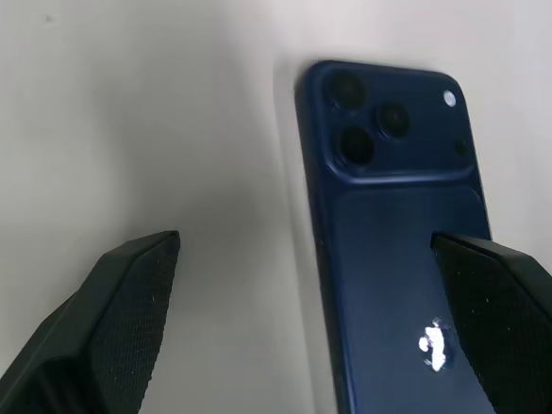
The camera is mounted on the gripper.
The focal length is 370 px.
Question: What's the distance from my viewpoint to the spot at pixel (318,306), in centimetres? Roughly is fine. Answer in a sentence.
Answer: From the lens, the spot at pixel (318,306) is about 11 cm away.

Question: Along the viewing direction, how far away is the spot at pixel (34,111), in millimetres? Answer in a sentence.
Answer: The spot at pixel (34,111) lies at roughly 88 mm from the camera.

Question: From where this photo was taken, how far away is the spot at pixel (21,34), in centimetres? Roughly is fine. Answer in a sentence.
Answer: Relative to the camera, the spot at pixel (21,34) sits at a depth of 9 cm.

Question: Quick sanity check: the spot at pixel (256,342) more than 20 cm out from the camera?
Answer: No.

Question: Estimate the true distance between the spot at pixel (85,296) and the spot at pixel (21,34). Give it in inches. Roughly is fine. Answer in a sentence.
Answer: The 3D distance between the spot at pixel (85,296) and the spot at pixel (21,34) comes to 3 in.

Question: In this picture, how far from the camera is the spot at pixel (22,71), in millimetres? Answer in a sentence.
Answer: From where the picture was taken, the spot at pixel (22,71) is about 88 mm away.

